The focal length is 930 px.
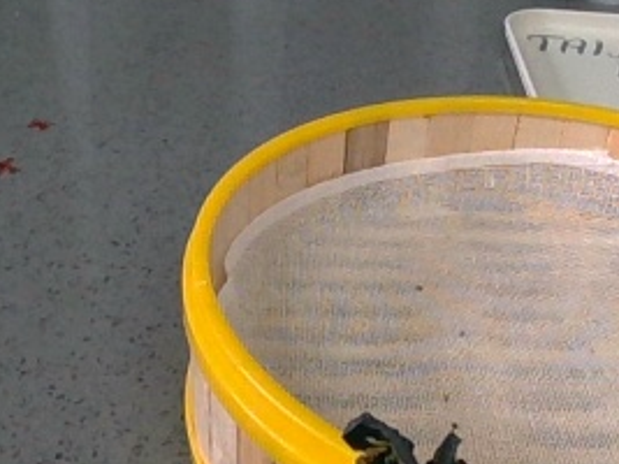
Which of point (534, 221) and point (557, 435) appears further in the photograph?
point (534, 221)

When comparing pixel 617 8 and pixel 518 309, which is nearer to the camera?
pixel 518 309

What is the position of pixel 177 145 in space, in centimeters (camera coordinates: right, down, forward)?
(-6.5, -4.2, 46.1)

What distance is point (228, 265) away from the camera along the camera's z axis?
0.277m

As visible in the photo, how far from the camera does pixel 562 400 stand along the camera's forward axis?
0.264 meters

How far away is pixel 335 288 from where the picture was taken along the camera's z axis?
304mm

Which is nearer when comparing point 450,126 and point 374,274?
point 374,274

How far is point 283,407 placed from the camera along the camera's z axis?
0.200 meters

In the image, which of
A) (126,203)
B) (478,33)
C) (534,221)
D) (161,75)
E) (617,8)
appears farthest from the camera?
(617,8)

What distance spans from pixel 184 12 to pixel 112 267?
1.059ft

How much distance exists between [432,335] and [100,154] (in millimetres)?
224

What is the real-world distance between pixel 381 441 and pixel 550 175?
0.258 metres

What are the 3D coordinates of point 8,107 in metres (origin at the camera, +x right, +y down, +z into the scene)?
(-0.157, -0.064, 0.490)

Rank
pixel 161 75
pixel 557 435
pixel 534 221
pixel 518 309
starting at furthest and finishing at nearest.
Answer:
pixel 161 75
pixel 534 221
pixel 518 309
pixel 557 435

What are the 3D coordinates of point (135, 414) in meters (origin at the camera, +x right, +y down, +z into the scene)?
(-0.055, 0.058, 0.293)

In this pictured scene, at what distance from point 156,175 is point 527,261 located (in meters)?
0.185

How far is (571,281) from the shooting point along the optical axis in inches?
12.48

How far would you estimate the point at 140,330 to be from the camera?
33.1 centimetres

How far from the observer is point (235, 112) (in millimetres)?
498

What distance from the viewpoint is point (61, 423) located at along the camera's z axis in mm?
287

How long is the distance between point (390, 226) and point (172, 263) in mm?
91

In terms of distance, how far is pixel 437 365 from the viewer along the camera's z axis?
275mm
